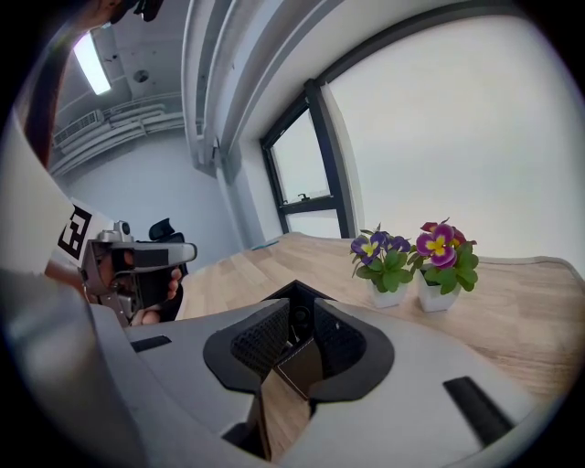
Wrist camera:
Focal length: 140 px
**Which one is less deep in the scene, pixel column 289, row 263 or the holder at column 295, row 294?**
The holder at column 295, row 294 is closer.

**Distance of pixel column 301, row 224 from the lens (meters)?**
Roughly 1.445 meters from the viewpoint.

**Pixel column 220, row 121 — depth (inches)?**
The depth is 43.8 inches.

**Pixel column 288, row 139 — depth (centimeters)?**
Somewhere near 114.2 centimeters.

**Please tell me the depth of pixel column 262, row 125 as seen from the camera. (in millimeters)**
About 1157 millimeters.

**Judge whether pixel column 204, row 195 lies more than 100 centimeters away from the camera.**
Yes.

